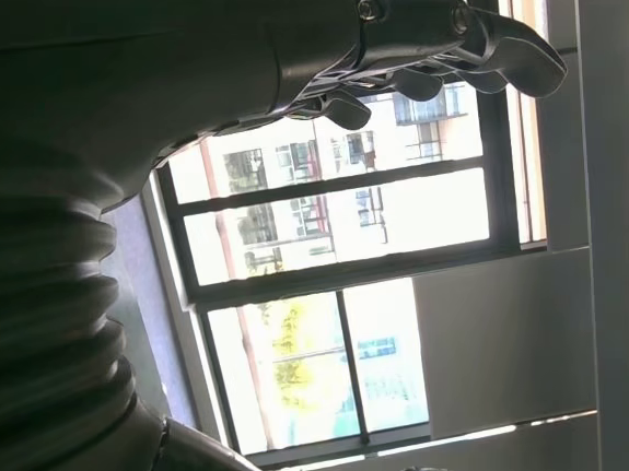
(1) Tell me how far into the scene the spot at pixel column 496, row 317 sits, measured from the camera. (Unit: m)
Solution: 2.876
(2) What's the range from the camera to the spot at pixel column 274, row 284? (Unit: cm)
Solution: 304.2
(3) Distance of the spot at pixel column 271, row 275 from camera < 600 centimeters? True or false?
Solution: true
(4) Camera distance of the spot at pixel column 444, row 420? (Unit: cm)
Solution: 297.5
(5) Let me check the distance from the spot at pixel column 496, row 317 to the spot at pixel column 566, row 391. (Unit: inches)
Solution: 27.7
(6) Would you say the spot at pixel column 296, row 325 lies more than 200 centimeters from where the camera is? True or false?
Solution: true
